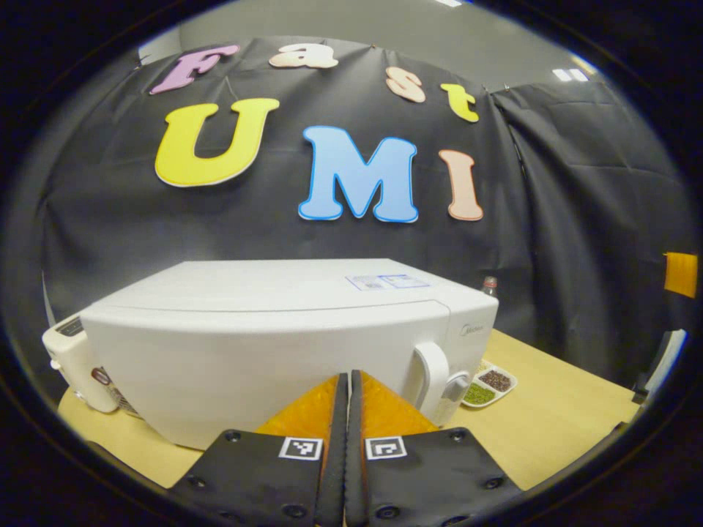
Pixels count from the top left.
camera distance difference the surface at (x=419, y=118) vs the surface at (x=423, y=421): 605mm
camera-to-surface at (x=376, y=173) distance: 640mm
the surface at (x=289, y=296) distance from viewpoint: 208mm
